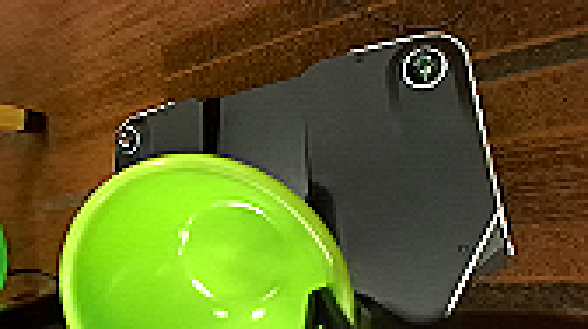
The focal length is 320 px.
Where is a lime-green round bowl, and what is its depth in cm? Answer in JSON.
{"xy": [201, 250], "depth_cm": 16.5}
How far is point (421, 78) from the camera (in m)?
0.41
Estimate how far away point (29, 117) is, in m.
1.14
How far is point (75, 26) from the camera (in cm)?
112.7
